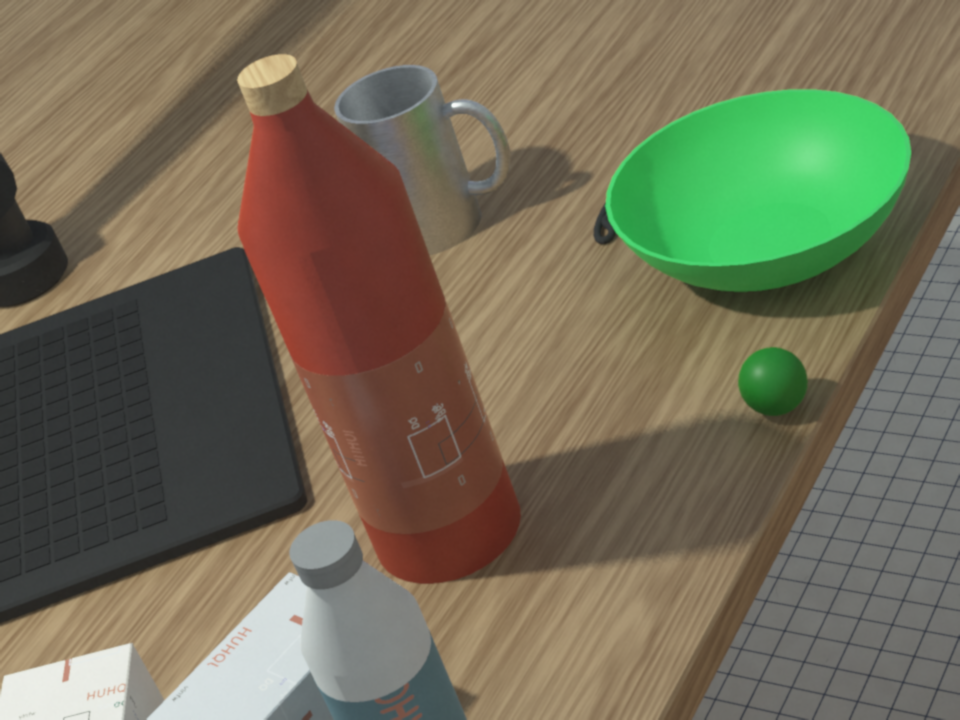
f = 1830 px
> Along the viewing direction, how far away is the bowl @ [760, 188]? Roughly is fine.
124cm
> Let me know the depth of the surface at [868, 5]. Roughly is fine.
140cm
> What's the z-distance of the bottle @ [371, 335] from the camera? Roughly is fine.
93cm
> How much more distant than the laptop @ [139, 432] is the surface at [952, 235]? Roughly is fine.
116cm
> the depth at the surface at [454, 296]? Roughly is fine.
125cm
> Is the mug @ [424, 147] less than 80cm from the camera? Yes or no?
no
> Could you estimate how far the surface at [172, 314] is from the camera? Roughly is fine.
131cm
